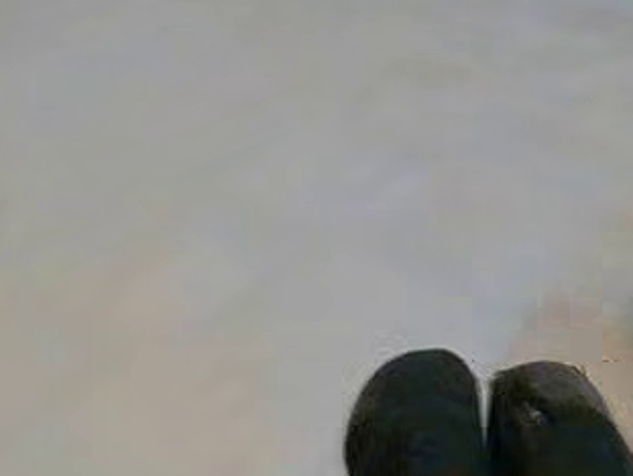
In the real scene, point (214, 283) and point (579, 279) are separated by 0.182 m, point to point.
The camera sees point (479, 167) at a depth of 0.498 m.
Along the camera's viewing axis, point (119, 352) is 0.379 m out.
